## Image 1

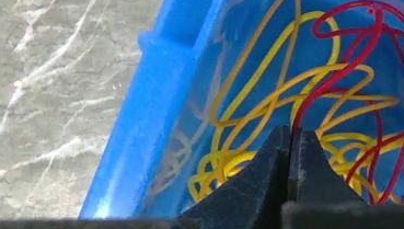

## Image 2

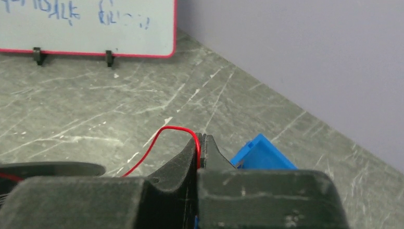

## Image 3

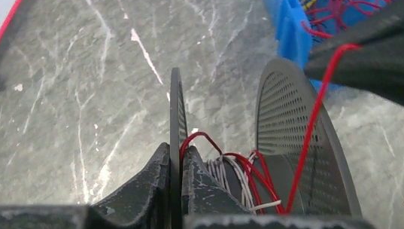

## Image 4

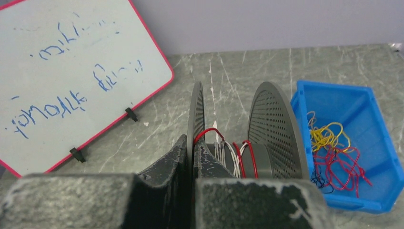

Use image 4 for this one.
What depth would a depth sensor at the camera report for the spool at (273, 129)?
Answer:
16.2 centimeters
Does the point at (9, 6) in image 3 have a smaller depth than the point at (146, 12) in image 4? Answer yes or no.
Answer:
Yes
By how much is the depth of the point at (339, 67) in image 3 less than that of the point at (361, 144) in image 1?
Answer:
7.1 centimeters
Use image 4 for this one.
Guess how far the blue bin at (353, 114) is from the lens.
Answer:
46.7 centimeters
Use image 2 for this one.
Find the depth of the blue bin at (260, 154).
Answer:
43.4 centimeters
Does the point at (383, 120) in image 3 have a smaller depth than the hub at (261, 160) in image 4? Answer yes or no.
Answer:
No
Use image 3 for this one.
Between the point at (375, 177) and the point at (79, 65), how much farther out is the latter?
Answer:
9.1 centimeters
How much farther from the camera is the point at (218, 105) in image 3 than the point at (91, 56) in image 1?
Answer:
18.8 centimeters
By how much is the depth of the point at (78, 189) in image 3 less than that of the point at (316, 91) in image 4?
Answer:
6.1 centimeters
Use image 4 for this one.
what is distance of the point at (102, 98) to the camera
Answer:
48.4 centimeters
